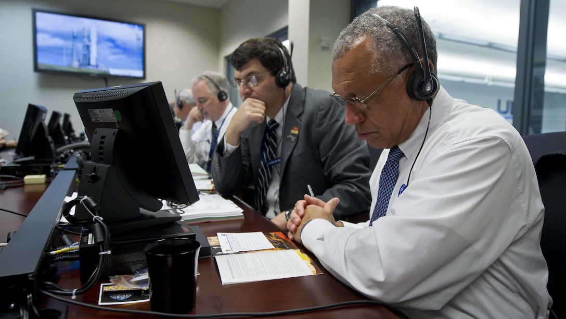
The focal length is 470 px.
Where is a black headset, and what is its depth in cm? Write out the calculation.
Location: (422, 73)
Opposite edges: (415, 7), (427, 99)
Size in pixels = √((427 - 415)² + (99 - 7)²) = 93 px
Physical size ≈ 18.8 cm
Depth = focal length × physical size / size in pixels = 470 × 18.8 / 93 = 95.0 cm
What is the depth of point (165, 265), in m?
0.701
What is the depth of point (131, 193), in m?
0.951
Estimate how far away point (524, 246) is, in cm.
87.7
